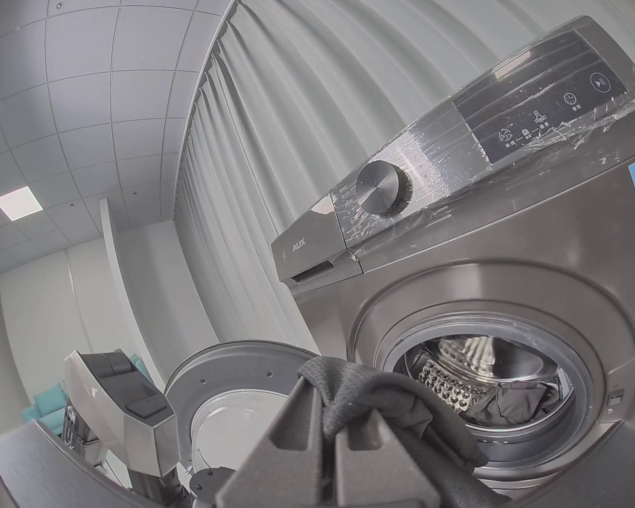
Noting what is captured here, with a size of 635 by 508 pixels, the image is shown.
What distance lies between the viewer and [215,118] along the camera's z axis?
1.56 m

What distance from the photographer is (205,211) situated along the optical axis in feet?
7.25

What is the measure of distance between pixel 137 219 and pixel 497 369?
481.6 cm

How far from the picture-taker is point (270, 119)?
1084 mm

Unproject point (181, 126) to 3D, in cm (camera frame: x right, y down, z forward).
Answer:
(-167.7, -156.0, 211.2)

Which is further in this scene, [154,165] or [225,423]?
[154,165]

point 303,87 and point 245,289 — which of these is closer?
point 303,87

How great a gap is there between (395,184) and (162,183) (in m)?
3.82

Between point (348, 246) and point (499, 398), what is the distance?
43.4 centimetres

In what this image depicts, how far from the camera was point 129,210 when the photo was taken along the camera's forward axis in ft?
9.35

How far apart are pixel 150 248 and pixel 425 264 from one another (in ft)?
15.03

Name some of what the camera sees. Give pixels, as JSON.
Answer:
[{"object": "cloth", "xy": [388, 400]}]

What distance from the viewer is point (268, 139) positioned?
112.5 centimetres

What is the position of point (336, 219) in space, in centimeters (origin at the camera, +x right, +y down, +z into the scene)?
(2.6, -4.8, 29.1)

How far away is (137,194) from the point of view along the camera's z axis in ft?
8.80

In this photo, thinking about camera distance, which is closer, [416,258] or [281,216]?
[416,258]

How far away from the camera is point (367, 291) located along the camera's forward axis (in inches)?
11.47

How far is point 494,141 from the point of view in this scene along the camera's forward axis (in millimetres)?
131
